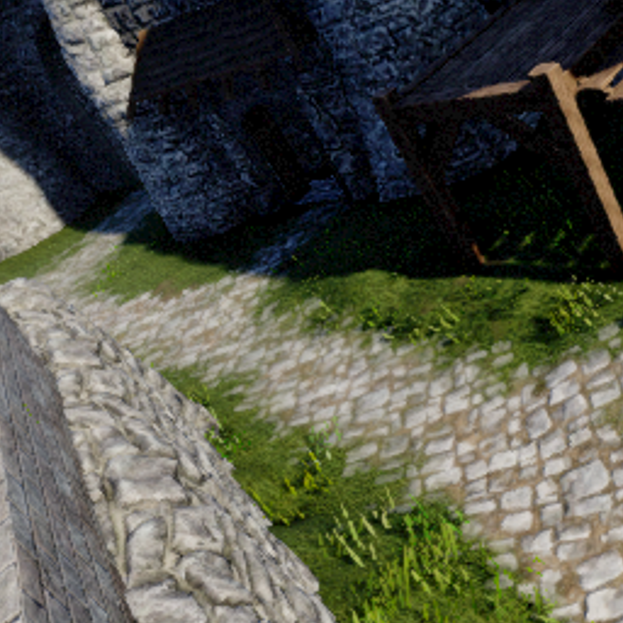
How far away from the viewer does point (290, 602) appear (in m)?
6.06

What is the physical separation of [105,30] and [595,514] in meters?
16.7

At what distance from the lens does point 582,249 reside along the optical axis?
10.9 metres

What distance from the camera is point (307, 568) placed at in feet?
25.0

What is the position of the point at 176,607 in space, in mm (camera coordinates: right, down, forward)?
(-648, 1554, 4856)

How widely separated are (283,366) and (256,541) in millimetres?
7074

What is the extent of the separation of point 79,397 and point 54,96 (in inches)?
943

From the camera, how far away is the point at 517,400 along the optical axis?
9.66 m

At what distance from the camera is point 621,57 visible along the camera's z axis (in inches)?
342

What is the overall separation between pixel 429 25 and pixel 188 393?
7.63 m

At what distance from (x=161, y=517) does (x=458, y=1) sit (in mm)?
11487

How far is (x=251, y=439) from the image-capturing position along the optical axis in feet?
39.1

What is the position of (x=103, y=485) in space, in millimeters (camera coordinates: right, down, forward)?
(-1345, 1143, 6197)

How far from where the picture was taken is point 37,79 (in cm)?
2929

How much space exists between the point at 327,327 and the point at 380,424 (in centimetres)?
360

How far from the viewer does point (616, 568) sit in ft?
23.2

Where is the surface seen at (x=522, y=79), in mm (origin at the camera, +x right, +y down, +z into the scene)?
(2672, -2947, 9286)

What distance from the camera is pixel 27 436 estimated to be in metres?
5.64
